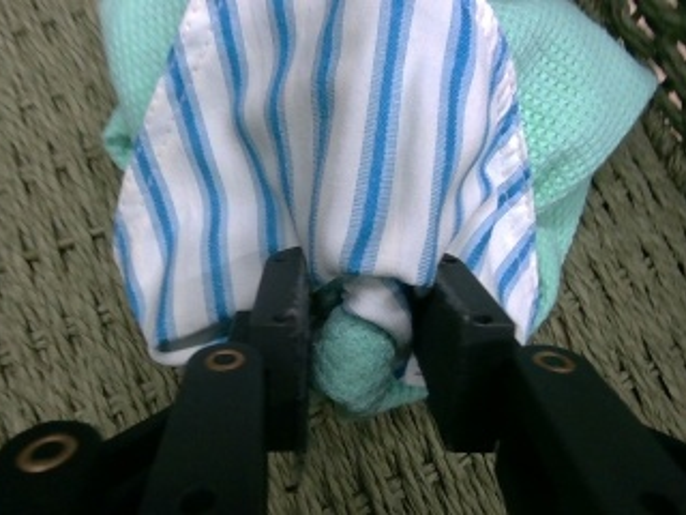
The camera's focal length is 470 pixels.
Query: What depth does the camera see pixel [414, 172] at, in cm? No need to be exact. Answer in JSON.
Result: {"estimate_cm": 8}
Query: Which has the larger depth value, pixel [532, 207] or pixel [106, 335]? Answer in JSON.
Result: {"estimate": "pixel [106, 335]"}
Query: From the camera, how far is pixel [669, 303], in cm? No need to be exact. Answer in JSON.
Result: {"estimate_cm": 15}
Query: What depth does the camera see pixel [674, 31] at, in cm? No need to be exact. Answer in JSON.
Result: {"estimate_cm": 14}
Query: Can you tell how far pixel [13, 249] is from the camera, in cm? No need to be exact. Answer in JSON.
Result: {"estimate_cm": 14}
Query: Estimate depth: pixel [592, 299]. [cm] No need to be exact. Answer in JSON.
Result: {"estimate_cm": 15}
